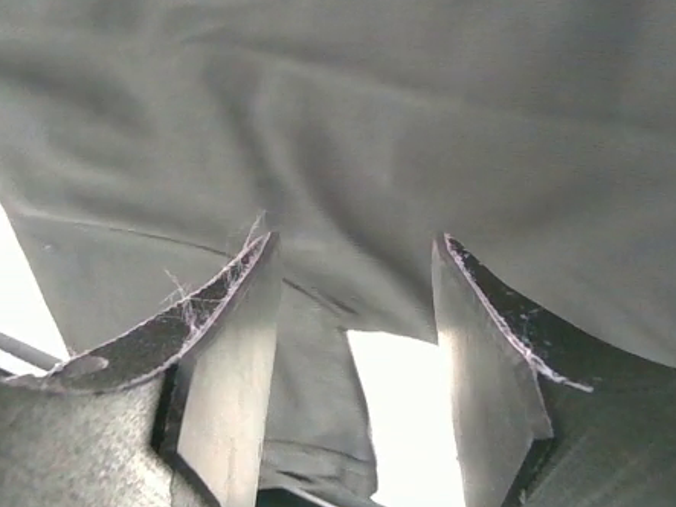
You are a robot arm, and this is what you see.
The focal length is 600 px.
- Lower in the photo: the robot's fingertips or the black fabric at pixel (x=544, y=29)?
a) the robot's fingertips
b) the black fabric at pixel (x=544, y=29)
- a
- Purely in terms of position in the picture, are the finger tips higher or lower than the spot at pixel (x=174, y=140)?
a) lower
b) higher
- a
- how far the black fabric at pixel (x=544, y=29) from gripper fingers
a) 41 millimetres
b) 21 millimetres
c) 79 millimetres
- c
